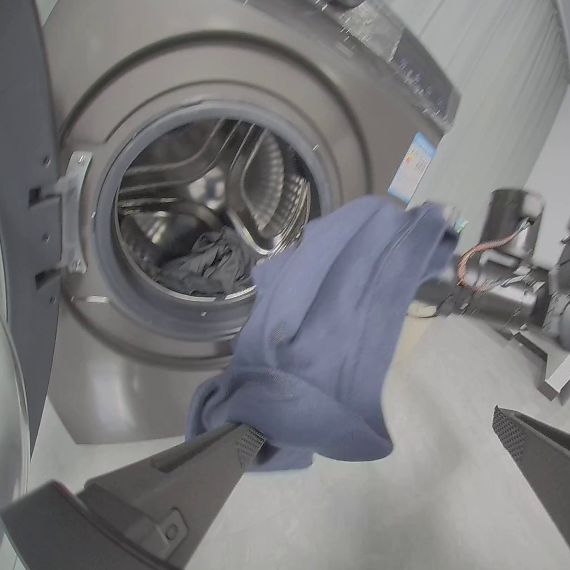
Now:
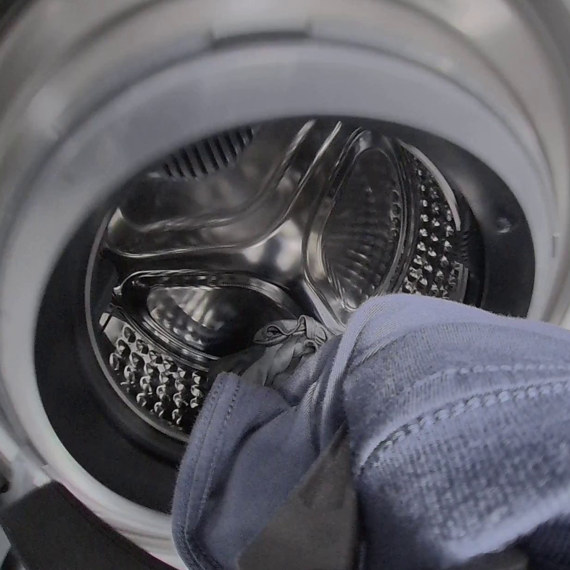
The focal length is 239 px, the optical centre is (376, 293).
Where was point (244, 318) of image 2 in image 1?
[189, 237]
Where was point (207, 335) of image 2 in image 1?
[161, 251]
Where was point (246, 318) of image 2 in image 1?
[188, 236]
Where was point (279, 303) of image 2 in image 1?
[211, 224]
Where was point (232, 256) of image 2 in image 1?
[181, 189]
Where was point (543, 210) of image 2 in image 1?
[295, 138]
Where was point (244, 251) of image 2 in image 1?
[189, 186]
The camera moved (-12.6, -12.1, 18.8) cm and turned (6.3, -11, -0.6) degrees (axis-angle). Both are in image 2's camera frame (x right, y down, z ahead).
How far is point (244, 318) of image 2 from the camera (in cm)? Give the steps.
Same point in image 1: (189, 237)
Lens distortion: too large to triangulate
Depth by eye ≈ 35.5 cm
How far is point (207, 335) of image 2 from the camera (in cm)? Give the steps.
Same point in image 1: (161, 251)
Lens distortion: too large to triangulate
Depth by eye ≈ 34.8 cm
